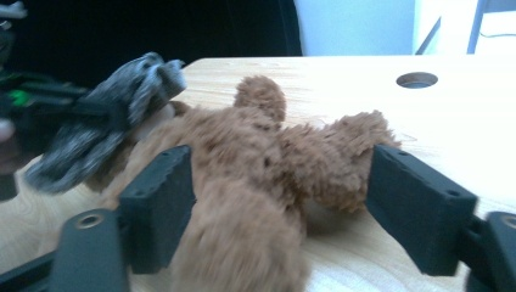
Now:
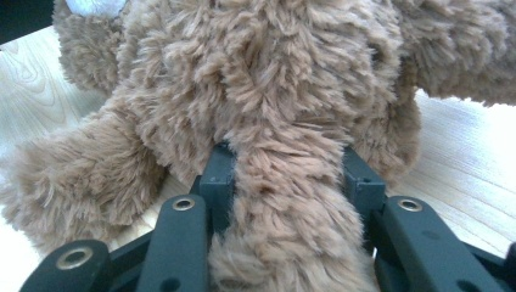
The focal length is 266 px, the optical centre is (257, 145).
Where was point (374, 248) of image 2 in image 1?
out of view
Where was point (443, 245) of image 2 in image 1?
on the gripper
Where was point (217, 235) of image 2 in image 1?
out of view
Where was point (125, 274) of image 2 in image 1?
on the gripper
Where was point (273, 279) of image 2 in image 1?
out of view
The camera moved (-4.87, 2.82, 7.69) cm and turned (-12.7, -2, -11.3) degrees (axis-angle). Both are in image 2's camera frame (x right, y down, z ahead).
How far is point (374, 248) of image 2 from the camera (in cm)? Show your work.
Match in image 1: out of view, so can't triangulate
Depth by eye ~ 7.4 cm
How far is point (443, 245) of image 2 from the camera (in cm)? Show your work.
Match in image 1: it moves with the camera, so can't triangulate
Depth by eye ~ 5.5 cm
